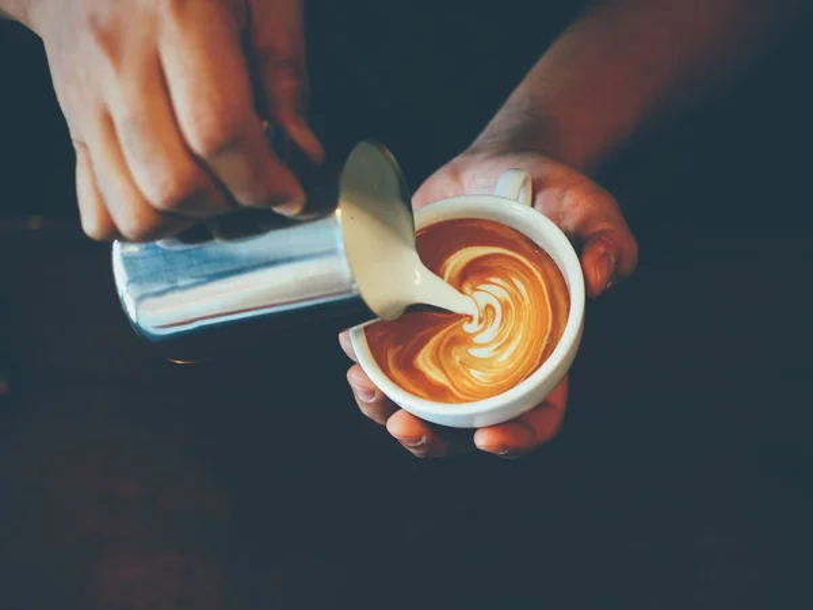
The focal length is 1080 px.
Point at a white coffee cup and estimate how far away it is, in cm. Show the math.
Pixel: (564, 351)
Opposite edges: (458, 427), (529, 178)
Span in pixels = sqrt((529 - 458)**2 + (427 - 178)**2) = 259 px
Actual span ~ 11.1 cm
Depth = focal length * actual span / span in pixels = 1080 * 11.1 / 259 = 46.3 cm
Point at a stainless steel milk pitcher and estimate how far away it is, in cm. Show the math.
Pixel: (264, 266)
Opposite edges: (129, 320), (411, 206)
Span in pixels = sqrt((411 - 129)**2 + (320 - 206)**2) = 304 px
Actual span ~ 11.2 cm
Depth = focal length * actual span / span in pixels = 1080 * 11.2 / 304 = 39.8 cm
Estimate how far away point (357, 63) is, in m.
0.641
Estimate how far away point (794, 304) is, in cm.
64.3
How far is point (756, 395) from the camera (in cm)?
63.3
